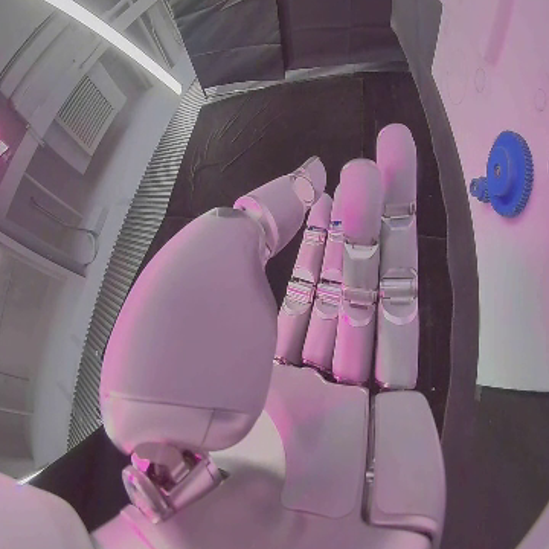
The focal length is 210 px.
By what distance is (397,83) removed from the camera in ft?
2.505

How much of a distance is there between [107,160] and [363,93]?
1.983m

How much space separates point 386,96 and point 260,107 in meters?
0.674

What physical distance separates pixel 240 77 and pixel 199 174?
1.861 ft

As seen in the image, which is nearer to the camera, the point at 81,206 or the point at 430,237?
the point at 430,237

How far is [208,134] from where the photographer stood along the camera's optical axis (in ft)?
3.534

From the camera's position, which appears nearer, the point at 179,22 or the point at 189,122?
the point at 179,22

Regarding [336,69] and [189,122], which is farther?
[189,122]

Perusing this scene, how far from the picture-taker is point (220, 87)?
3.966 ft

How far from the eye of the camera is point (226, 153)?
97.5 centimetres

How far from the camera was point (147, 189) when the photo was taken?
1137mm

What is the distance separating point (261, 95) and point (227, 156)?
15.76 inches

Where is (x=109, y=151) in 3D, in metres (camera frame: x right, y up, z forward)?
(-1.460, 0.835, 1.329)

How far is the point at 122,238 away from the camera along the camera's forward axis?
3.520 ft

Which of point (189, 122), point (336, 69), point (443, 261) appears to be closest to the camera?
point (443, 261)

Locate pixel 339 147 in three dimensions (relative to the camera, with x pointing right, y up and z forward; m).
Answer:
(0.277, 0.417, 0.775)

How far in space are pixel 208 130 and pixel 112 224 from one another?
852 mm

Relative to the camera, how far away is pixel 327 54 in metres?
0.844

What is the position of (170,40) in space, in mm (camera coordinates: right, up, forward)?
(-1126, 2032, 1485)

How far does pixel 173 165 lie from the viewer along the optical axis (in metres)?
1.112

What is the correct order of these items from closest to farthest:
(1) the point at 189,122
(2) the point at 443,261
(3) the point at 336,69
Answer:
(2) the point at 443,261 → (3) the point at 336,69 → (1) the point at 189,122

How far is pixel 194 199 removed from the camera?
0.961m

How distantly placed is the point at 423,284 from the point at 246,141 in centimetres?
92.7
